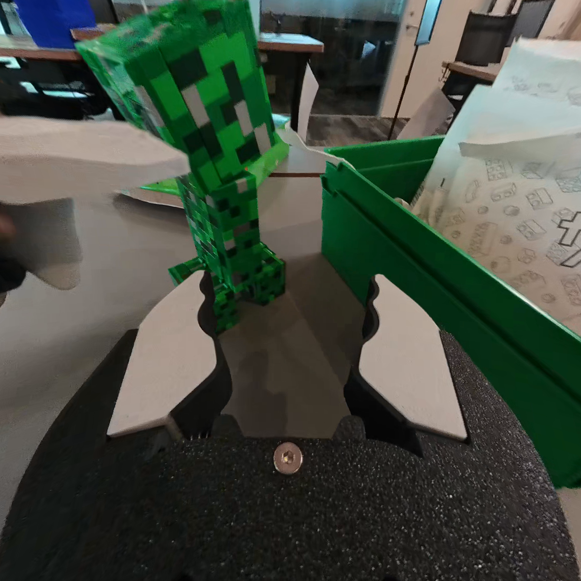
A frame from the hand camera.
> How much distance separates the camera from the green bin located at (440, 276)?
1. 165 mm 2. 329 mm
1
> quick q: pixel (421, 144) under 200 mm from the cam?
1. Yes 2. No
2
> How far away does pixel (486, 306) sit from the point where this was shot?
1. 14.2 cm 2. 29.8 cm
1
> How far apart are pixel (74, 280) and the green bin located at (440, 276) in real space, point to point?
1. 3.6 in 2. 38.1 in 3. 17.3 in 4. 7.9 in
4
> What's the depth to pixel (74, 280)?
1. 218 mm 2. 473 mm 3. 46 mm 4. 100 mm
4
